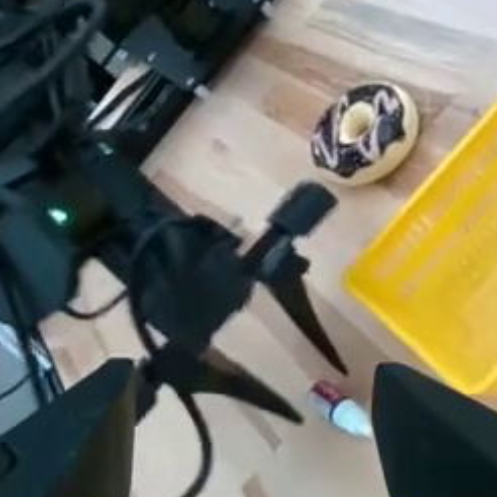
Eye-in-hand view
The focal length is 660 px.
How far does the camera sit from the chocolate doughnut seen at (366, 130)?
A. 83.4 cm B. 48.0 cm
B

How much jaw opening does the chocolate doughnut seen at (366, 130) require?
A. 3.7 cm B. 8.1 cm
B

